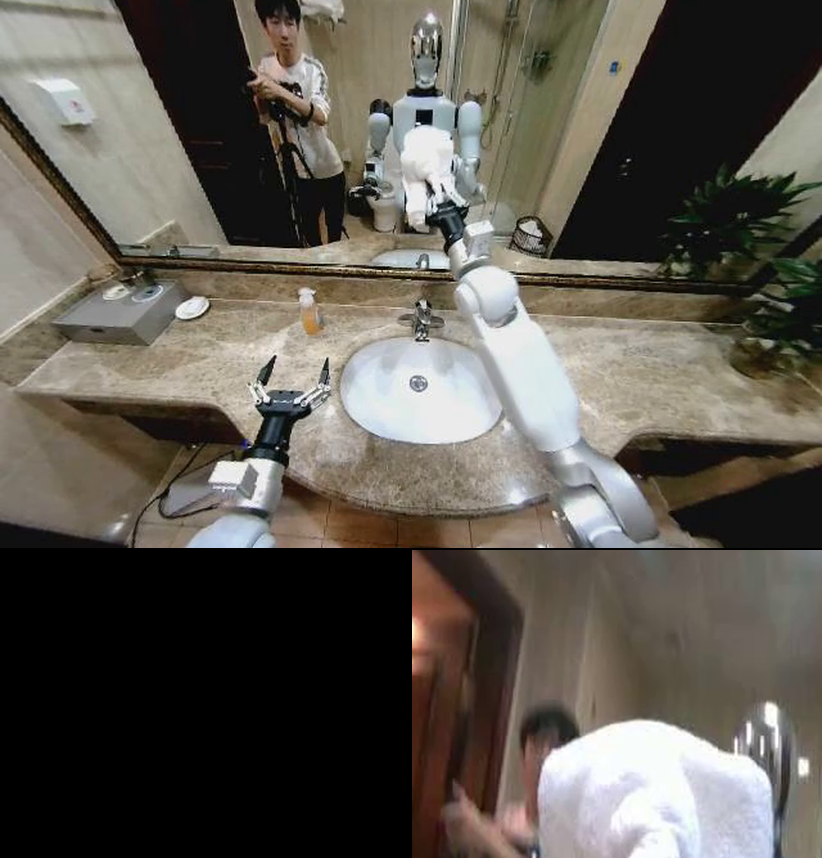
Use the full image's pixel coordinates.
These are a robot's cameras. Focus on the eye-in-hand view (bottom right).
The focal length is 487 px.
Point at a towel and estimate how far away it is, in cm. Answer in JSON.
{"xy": [655, 830], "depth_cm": 18.5}
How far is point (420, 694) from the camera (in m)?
2.016
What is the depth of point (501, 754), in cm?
191.6
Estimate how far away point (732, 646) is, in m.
2.427
